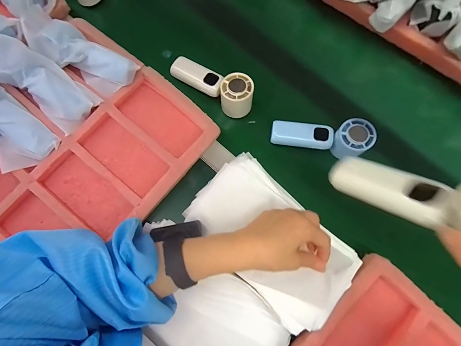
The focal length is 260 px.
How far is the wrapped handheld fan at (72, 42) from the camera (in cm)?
42.8
